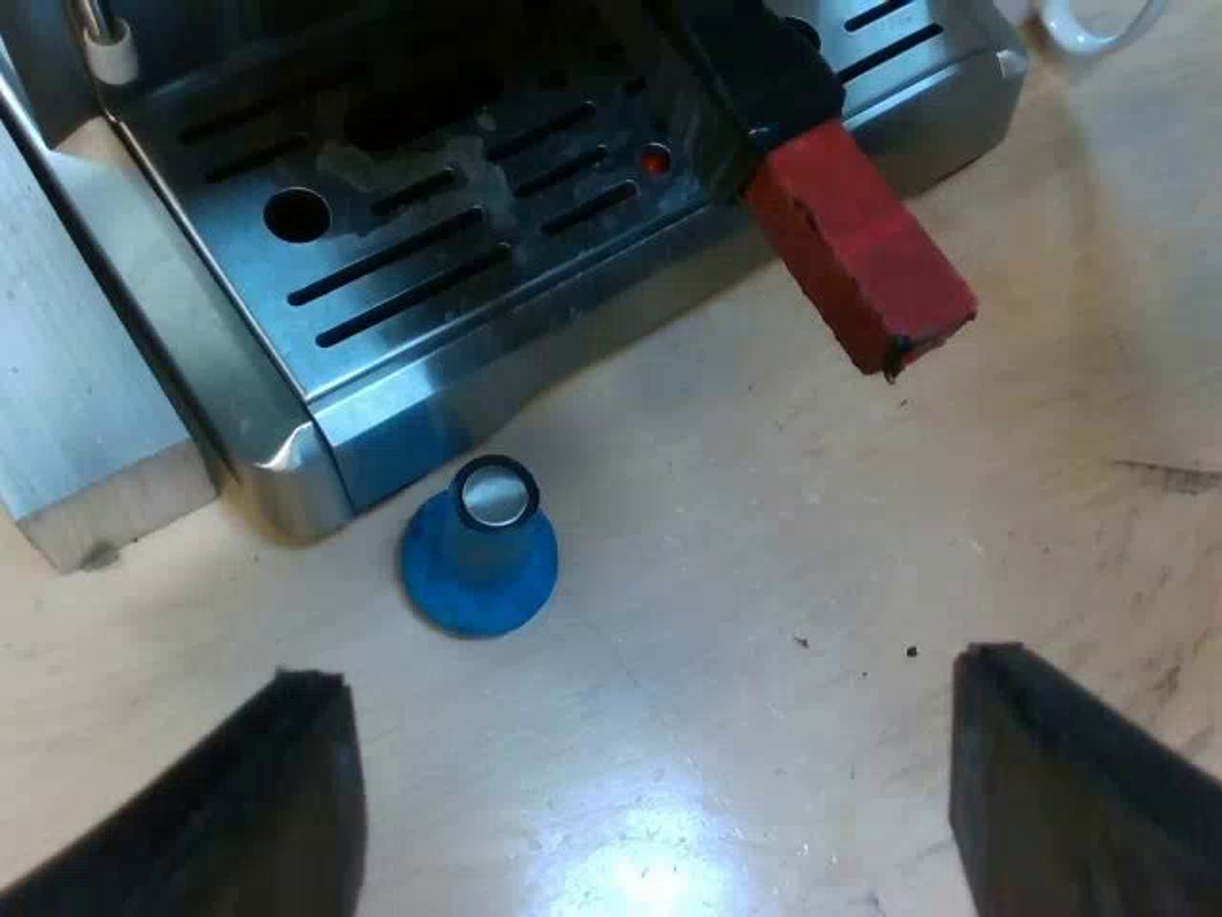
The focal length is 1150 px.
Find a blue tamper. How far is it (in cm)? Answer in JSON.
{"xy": [480, 551], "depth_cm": 32.6}
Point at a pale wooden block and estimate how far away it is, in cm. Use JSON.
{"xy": [77, 421], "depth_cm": 32.2}
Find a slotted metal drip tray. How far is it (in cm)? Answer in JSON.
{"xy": [384, 270], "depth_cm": 34.9}
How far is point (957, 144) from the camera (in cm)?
43.9
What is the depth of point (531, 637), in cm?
37.6
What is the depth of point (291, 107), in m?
0.363
